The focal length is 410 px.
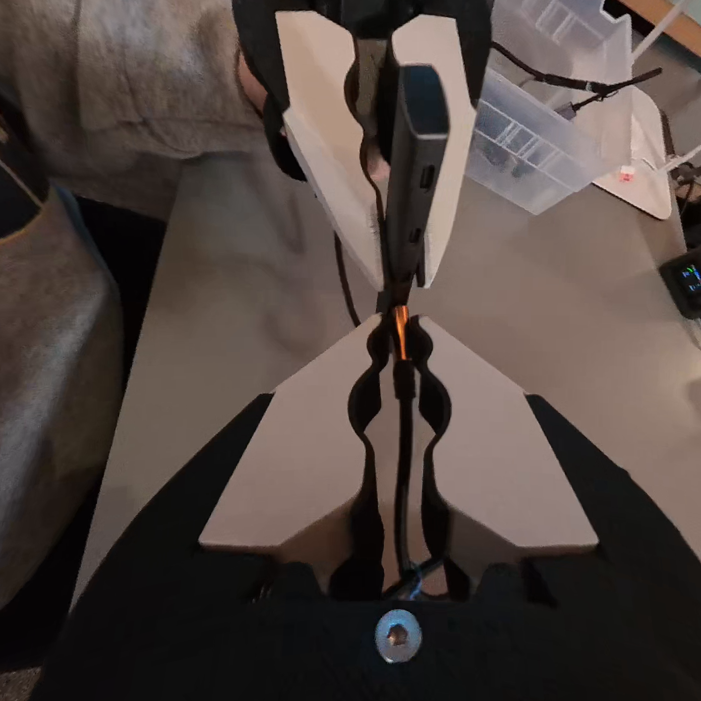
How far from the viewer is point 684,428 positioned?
1.272 feet

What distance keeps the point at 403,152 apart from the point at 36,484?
33.6cm

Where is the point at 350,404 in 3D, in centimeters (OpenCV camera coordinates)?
(0.1, 1.2, 9.4)

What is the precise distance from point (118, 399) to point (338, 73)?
1.043 ft

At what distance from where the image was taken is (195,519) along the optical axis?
0.237 ft

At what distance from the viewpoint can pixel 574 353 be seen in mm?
370

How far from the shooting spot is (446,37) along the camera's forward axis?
14.3cm

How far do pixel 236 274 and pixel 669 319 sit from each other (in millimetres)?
473

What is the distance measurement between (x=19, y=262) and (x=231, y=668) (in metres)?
0.28

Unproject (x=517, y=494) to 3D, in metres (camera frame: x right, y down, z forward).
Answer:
(0.030, 0.026, 0.069)

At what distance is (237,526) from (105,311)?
311 mm

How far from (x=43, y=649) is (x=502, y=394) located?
42.0cm

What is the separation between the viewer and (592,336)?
0.39m

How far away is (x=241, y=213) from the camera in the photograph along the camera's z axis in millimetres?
308

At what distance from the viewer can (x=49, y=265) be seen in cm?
27.2

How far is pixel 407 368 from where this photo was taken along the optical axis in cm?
13.4

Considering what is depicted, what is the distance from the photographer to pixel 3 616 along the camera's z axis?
0.32m

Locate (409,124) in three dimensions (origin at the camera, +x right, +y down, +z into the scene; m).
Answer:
(0.013, -0.046, 0.081)
